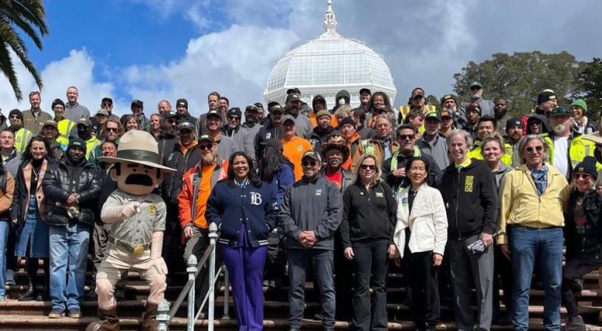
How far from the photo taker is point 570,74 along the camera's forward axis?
45715 mm

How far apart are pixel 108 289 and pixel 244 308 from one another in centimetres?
144

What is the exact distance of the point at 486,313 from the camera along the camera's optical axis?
5.94m

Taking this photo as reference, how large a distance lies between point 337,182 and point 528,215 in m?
2.17

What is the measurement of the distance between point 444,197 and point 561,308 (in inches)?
80.2

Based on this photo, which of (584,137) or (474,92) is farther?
(474,92)

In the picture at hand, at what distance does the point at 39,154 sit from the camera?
24.4 feet

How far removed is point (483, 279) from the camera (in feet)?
19.5

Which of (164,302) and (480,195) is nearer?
(164,302)

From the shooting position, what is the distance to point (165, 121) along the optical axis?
9.18 meters

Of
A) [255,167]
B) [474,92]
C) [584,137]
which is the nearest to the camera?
[584,137]

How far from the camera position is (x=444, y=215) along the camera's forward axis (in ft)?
20.2

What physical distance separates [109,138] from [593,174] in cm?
650

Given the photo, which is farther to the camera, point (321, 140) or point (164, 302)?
point (321, 140)

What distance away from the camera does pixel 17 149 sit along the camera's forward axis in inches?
391

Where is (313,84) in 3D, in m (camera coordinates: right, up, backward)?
(1.08, 6.74, -49.02)

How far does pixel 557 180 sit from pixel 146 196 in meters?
4.39

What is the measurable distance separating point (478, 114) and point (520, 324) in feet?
15.2

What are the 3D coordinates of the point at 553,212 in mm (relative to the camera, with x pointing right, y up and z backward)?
(2558, -479, -5858)

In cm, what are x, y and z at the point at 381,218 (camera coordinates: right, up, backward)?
(86, -57, -625)

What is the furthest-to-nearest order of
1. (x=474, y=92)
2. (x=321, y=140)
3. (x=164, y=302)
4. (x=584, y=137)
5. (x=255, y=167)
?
(x=474, y=92) > (x=321, y=140) > (x=255, y=167) > (x=584, y=137) > (x=164, y=302)

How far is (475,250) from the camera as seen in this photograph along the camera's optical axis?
5.91 meters

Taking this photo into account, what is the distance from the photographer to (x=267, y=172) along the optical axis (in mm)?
6913
